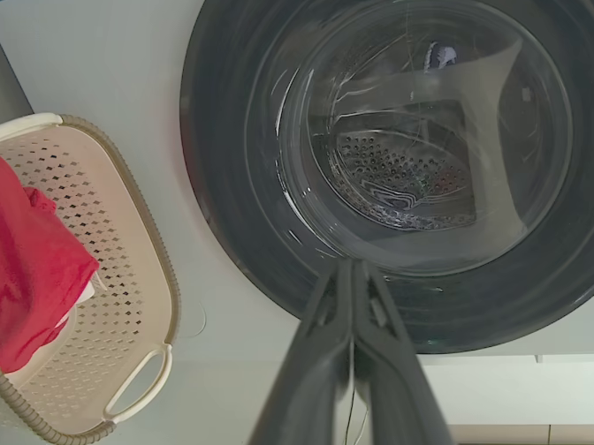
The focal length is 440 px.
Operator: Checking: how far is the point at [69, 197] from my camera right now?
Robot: Roughly 41.2 centimeters.
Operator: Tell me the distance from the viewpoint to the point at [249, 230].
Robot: Roughly 42.9 centimeters.
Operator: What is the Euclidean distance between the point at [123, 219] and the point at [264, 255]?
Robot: Roughly 13.3 centimeters.
